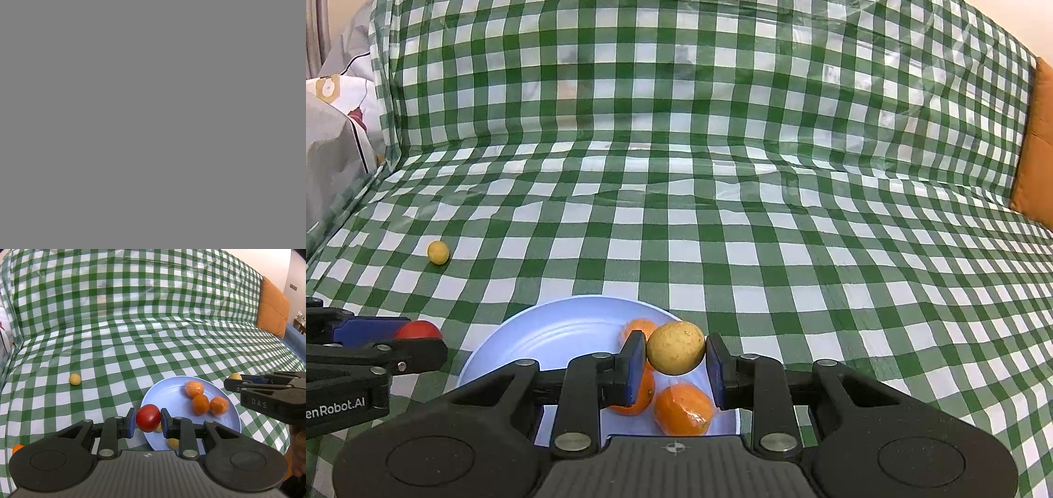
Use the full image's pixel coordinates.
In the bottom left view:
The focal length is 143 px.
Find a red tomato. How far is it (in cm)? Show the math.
Location: (148, 417)
Edge pixels: (148, 403), (148, 432)
Apparent span = 432 - 403 = 29 px
True span ≈ 3.1 cm
Depth = focal length * true span / apparent span = 143 * 3.1 / 29 = 15.3 cm
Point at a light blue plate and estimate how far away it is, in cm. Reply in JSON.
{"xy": [168, 390], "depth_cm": 29.5}
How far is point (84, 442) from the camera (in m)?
0.068
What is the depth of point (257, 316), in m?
0.752
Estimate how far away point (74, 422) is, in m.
0.225
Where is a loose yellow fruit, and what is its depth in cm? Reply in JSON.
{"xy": [74, 379], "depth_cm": 27.6}
